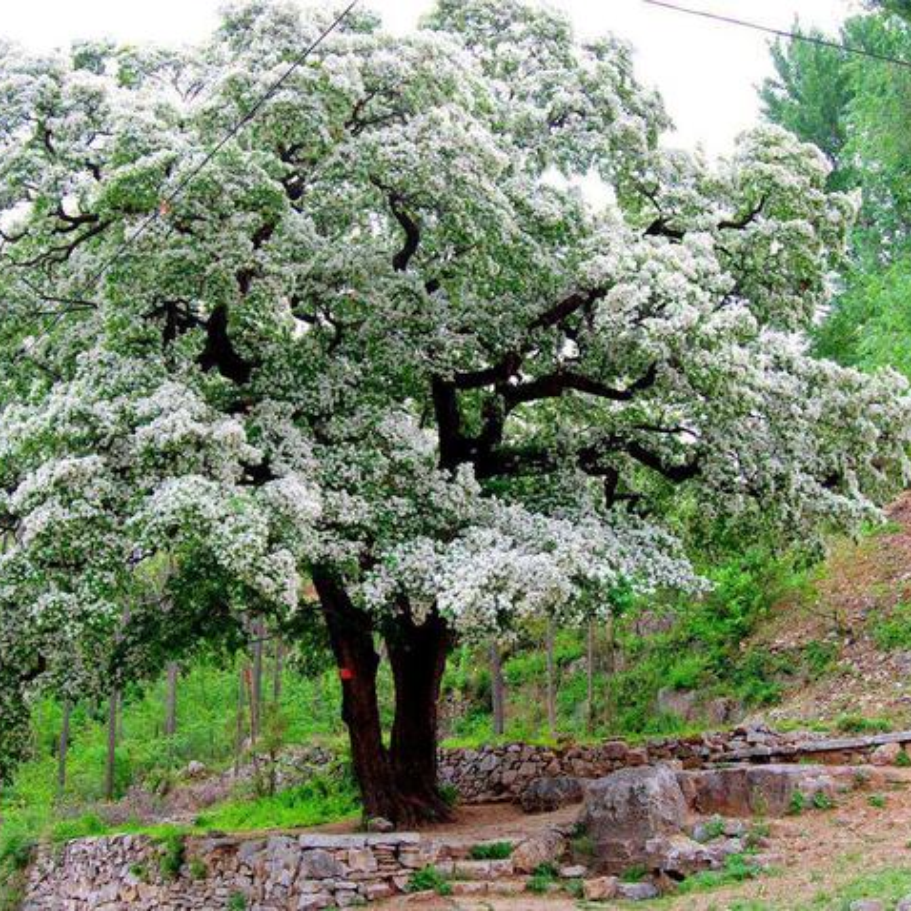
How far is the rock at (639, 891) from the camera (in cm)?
965.6
